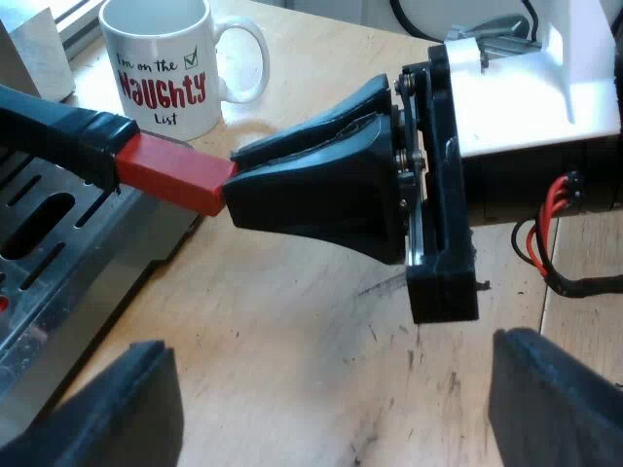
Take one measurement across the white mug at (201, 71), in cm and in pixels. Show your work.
True size: about 12.2 cm
Endpoints: (112, 71), (269, 71)
Apparent size = 269 - 112 = 157 px
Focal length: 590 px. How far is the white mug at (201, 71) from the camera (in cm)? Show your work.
Depth = focal length * true size / apparent size = 590 * 12.2 / 157 = 45.8 cm
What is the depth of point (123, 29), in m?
0.461
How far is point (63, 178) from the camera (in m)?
0.371
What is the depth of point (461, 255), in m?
0.164
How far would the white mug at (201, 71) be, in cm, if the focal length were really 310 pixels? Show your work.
Depth = focal length * true size / apparent size = 310 * 12.2 / 157 = 24.1 cm
